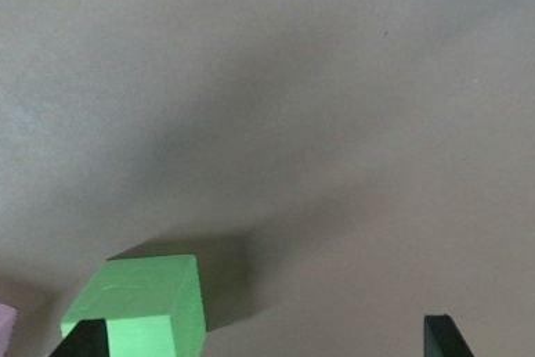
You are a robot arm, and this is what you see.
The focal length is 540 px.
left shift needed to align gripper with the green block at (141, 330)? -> yes
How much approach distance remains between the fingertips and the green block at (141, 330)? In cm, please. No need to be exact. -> 11
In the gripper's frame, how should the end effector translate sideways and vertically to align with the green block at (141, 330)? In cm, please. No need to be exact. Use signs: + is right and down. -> (-7, 6)
